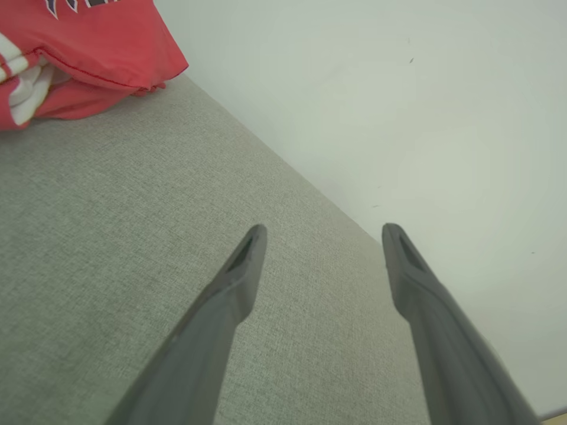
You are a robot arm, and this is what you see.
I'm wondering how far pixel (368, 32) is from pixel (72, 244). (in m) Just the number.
0.523
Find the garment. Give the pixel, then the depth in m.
(61, 54), 0.190 m
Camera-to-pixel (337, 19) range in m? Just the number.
0.480
